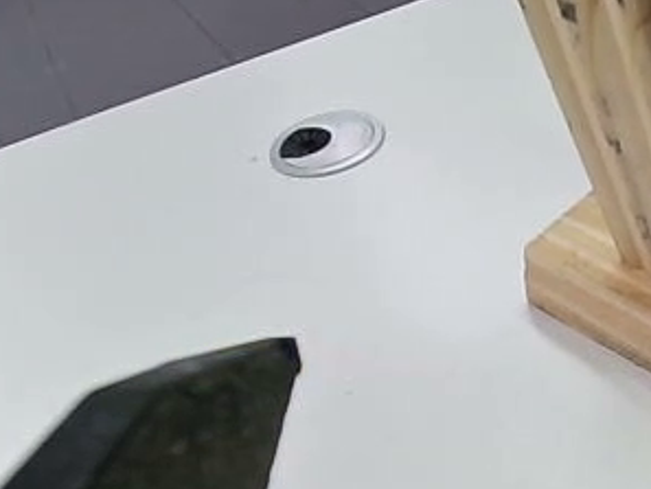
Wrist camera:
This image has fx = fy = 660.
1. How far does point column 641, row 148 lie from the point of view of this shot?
Its depth is about 6.2 inches.
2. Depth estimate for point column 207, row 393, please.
Approximately 3.1 inches.
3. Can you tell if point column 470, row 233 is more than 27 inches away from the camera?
Nope
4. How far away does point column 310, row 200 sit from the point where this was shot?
It's roughly 13.0 inches from the lens.
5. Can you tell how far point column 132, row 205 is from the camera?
It's roughly 14.3 inches from the lens.
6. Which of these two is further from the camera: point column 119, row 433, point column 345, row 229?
Point column 345, row 229 is deeper.
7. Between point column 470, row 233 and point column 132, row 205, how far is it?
~6.9 inches
